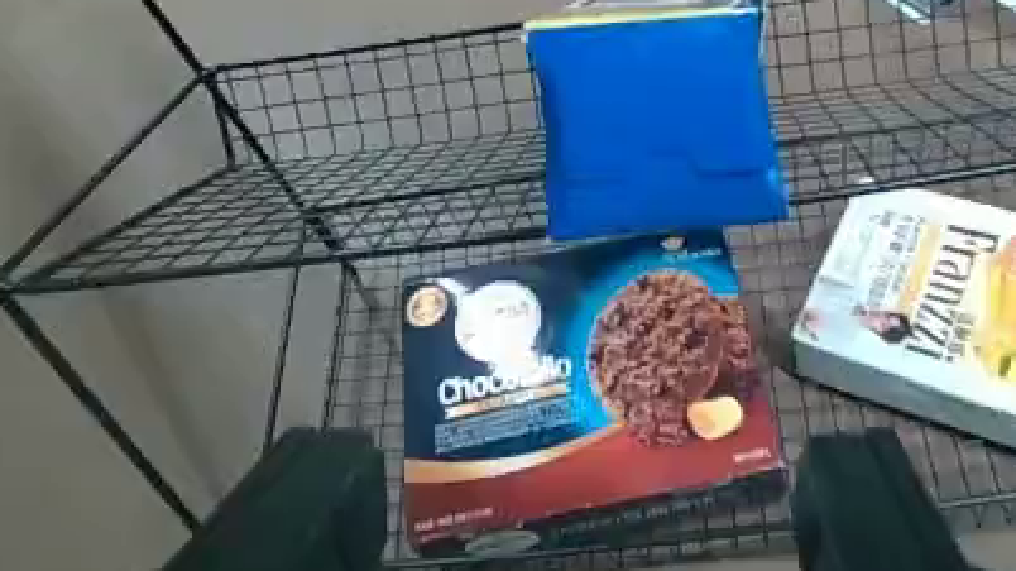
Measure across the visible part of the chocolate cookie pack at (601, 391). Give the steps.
Real span ≈ 15.5 cm
Endpoints: (404, 429), (759, 362)
Span in the image = √((759 − 404)² + (429 − 362)²) = 361 px
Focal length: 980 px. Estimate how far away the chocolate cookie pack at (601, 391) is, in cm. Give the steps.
Distance = focal length × real span ÷ span in the image = 980 × 15.5 ÷ 361 = 42.1 cm
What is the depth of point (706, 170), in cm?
23.2
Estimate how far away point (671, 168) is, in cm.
23.3
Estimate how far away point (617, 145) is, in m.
0.23
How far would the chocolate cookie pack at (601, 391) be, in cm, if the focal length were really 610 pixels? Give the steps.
Distance = focal length × real span ÷ span in the image = 610 × 15.5 ÷ 361 = 26.2 cm
